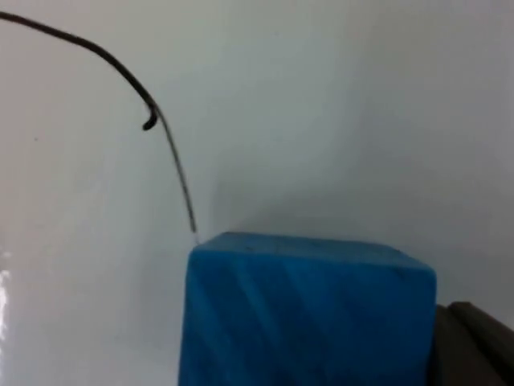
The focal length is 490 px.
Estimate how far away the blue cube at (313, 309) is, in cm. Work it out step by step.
Physical size ≈ 5.0 cm
Edge pixels: (184, 309), (435, 309)
Size in the image = 435 − 184 = 251 px
Distance = focal length × physical size ÷ size in the image = 490 × 5.0 ÷ 251 = 9.8 cm
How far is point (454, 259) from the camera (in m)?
0.148
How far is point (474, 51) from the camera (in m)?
0.146
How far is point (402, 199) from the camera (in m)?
0.149
